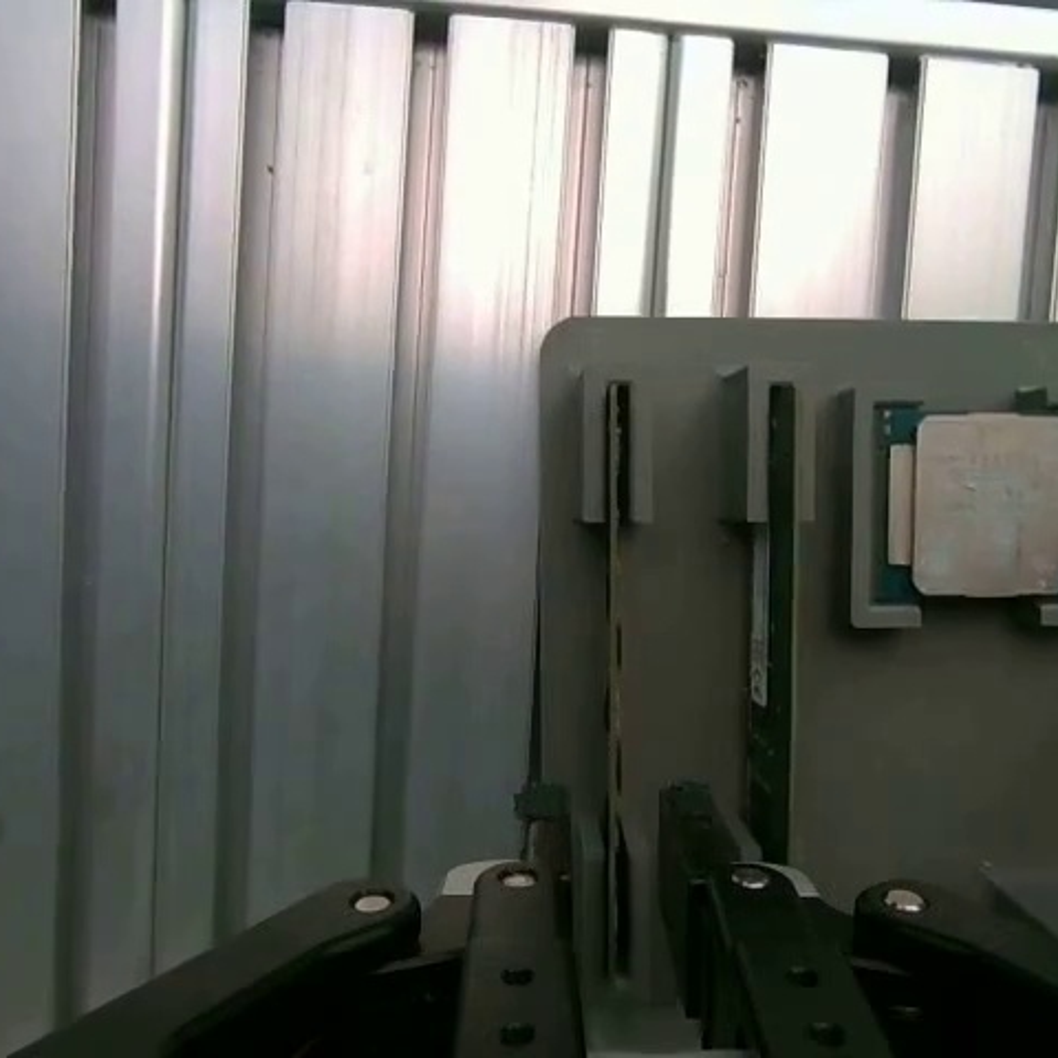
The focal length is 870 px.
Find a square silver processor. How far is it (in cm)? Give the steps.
Position in the image: (999, 505)
Opposite edges: (999, 415), (999, 596)
Size in pixels = 596 - 415 = 181 px
Physical size ~ 4.3 cm
Depth = focal length * physical size / size in pixels = 870 * 4.3 / 181 = 20.7 cm
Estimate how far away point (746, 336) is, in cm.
21.4
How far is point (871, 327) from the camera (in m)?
0.215
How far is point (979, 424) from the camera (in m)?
0.203
